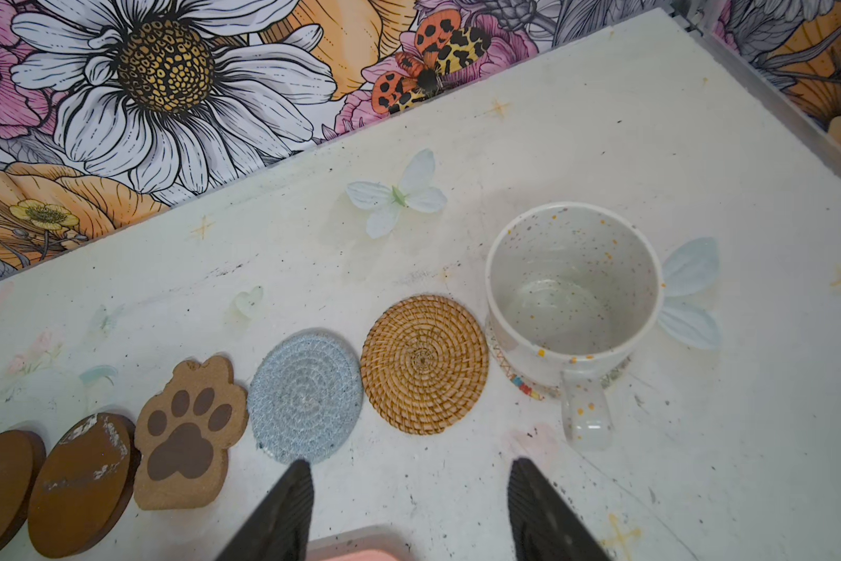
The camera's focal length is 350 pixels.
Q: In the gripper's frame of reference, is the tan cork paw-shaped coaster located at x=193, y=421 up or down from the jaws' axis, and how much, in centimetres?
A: 16.6 down
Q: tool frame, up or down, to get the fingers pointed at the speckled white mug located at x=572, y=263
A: down
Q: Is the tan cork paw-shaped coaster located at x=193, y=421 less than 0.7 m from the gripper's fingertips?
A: Yes.
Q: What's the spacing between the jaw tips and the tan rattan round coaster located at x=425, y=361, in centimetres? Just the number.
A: 19.9
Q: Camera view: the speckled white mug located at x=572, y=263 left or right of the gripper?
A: right
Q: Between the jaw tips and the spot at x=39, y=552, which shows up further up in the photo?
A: The jaw tips.
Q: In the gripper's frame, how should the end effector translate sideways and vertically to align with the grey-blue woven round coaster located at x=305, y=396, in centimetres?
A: 9.1 left / 13.6 down
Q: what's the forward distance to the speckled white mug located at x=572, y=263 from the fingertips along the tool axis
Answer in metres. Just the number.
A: 0.169
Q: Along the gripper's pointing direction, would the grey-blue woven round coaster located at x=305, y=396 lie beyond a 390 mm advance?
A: No.
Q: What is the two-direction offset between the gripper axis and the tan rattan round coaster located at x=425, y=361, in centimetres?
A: 1.0 right / 10.5 down
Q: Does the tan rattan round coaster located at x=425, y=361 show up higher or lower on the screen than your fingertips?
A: Higher.
